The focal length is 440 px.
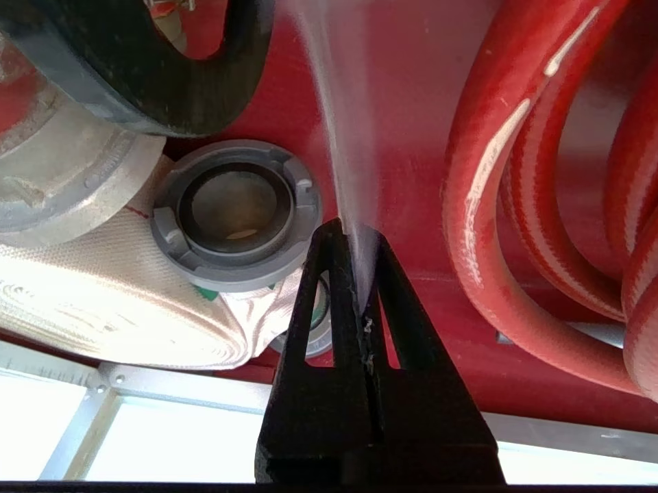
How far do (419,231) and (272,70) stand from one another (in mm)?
217

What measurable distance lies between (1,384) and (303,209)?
0.527 meters

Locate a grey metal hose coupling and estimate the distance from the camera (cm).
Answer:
(238, 216), 28.1 cm

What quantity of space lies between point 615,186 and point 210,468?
40.2 centimetres

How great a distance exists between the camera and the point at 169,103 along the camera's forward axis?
0.295 ft

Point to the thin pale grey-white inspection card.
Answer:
(349, 136)

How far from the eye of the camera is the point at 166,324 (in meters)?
0.323

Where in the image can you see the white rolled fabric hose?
(63,294)

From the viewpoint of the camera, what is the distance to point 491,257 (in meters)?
0.175

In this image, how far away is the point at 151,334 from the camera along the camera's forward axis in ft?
1.234

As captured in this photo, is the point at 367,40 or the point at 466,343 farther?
the point at 466,343

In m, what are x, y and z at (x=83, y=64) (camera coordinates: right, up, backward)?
(-0.039, 0.029, -0.068)

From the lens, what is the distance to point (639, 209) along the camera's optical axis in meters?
0.151

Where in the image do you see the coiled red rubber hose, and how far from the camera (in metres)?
(536,203), 0.182 metres

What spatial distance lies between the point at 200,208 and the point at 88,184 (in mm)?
109

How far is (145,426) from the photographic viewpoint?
1.425 ft

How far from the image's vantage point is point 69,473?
398 mm

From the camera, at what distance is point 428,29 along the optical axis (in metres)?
0.215

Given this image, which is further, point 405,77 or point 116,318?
point 116,318

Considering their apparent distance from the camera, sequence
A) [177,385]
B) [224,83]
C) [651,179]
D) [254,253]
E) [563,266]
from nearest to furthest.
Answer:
[224,83], [651,179], [563,266], [254,253], [177,385]

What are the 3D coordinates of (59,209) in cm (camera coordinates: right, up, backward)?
(-10.8, 1.5, -17.1)
